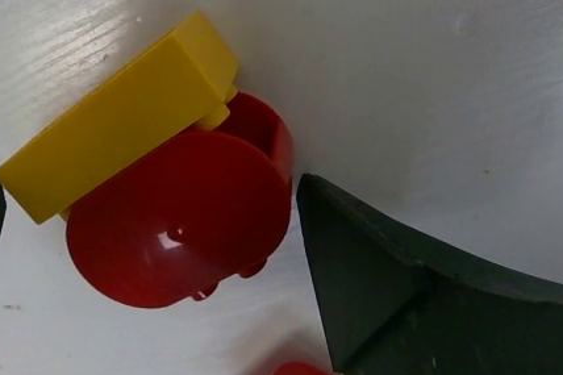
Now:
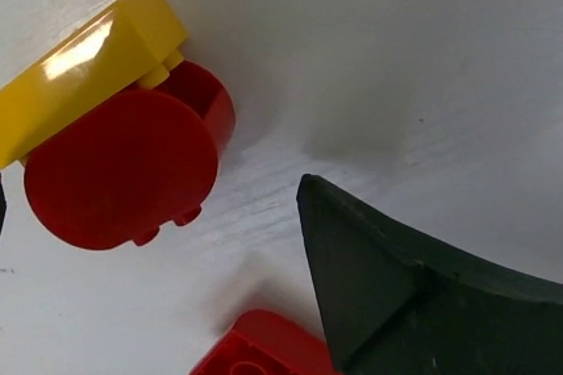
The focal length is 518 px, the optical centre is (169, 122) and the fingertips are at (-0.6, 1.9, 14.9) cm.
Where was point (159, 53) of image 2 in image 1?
[220, 90]
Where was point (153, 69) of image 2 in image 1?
[214, 108]
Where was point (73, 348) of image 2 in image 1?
out of view
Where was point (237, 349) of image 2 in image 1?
out of view
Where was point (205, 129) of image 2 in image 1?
[277, 172]
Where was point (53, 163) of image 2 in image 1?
[100, 217]
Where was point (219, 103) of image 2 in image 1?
[281, 139]
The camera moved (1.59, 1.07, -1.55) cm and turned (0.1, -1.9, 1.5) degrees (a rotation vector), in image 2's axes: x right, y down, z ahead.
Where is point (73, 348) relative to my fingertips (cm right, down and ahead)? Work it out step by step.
In image 1: out of view, so can't triangulate
Depth by eye ≈ 22.0 cm
Right of the camera = (x - centre x) · depth / focal length = (73 - 169) · 22.0 / 518 = -4.1 cm
Down from the camera = (y - centre y) · depth / focal length = (348 - 122) · 22.0 / 518 = 9.6 cm
From the fingertips = (right, down, depth) - fingertips = (-4.1, 9.6, 22.0) - (-0.6, 1.9, 14.9) = (-3.5, 7.7, 7.1) cm
Between the fingers? no
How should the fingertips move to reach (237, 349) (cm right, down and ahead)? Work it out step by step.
In image 1: out of view, so can't triangulate
Depth by eye ≈ 16.9 cm
Right of the camera = (x - centre x) · depth / focal length = (237 - 169) · 16.9 / 518 = 2.2 cm
Down from the camera = (y - centre y) · depth / focal length = (349 - 122) · 16.9 / 518 = 7.4 cm
From the fingertips = (right, down, depth) - fingertips = (2.2, 7.4, 16.9) - (-0.6, 1.9, 14.9) = (2.8, 5.5, 2.0) cm
Between the fingers? no
